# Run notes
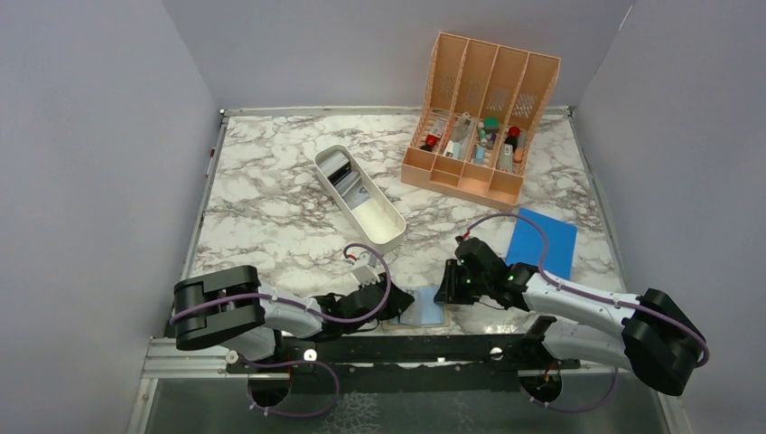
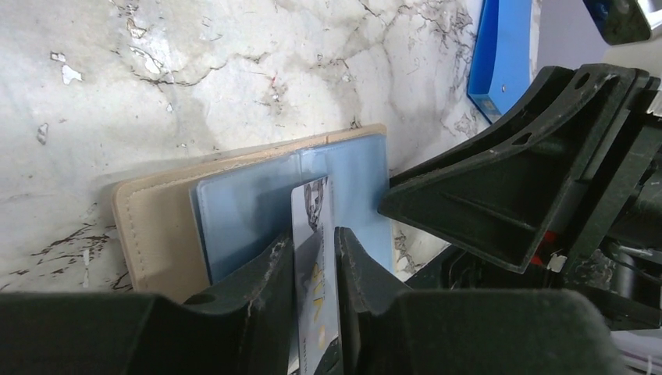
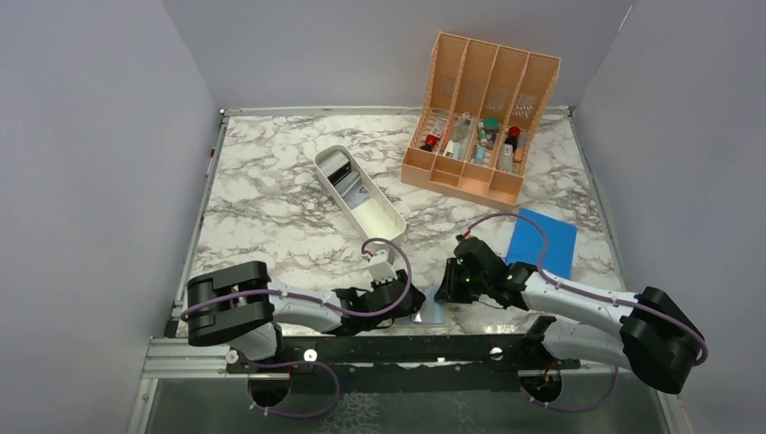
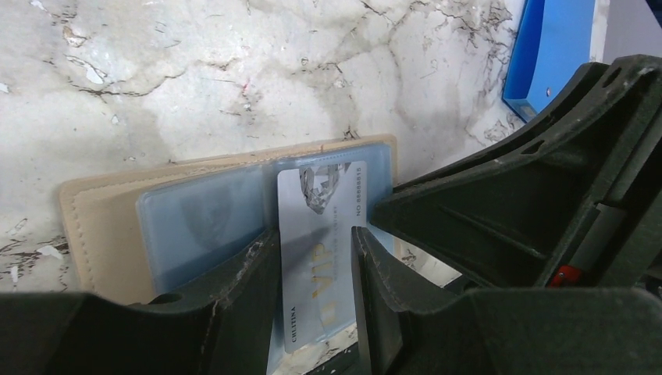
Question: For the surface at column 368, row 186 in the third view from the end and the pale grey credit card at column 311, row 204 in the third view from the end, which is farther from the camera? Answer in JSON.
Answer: {"estimate": "surface at column 368, row 186 in the third view from the end"}

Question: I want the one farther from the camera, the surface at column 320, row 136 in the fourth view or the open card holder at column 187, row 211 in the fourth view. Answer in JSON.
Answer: {"estimate": "surface at column 320, row 136 in the fourth view"}

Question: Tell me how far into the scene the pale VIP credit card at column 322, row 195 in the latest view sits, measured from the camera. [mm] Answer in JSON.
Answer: {"estimate_mm": 156}

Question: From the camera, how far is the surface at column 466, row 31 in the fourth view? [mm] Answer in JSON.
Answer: {"estimate_mm": 236}

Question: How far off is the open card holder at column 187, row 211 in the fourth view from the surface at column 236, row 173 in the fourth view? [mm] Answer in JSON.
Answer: {"estimate_mm": 23}

